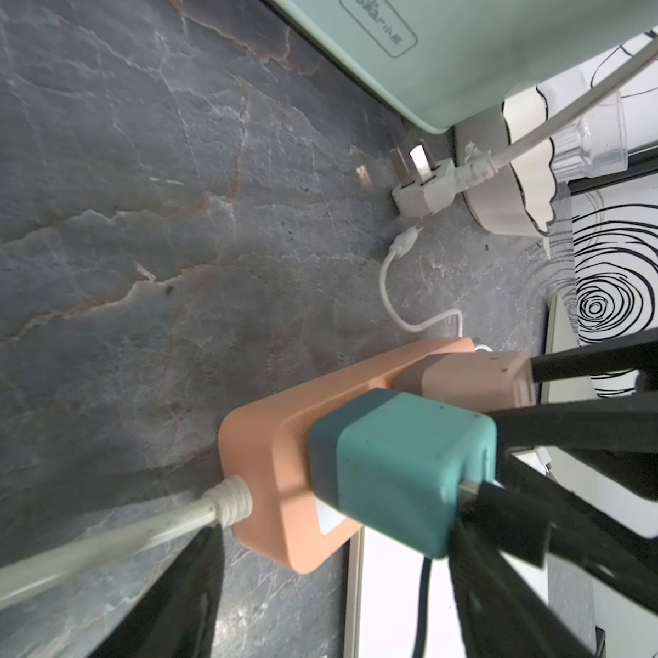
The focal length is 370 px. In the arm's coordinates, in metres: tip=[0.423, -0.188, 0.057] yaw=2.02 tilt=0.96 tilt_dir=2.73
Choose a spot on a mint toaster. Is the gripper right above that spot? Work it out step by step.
Mint toaster: pixel (437, 51)
Going straight down, the gripper lands at: (275, 517)
Offset right in the picture: about 0.070 m
Offset up in the picture: about 0.174 m
Picture right, in the arm's axes = (cos(yaw), sin(yaw)) = (cos(2.02), sin(2.02)) = (-0.434, 0.901)
Picture up, in the arm's axes = (-sin(yaw), cos(yaw)) = (-0.901, -0.434)
Move = offset right * picture right + offset up * picture up = 0.070 * (-0.434, 0.901) + 0.174 * (-0.901, -0.434) = (-0.187, -0.012) m
New position = tip + move = (0.423, -0.188) + (-0.187, -0.012) = (0.236, -0.200) m
Length of the move = sqrt((-0.187)^2 + (-0.012)^2) = 0.187 m
Lined up (within 0.02 m)? 0.187 >= 0.02, so no
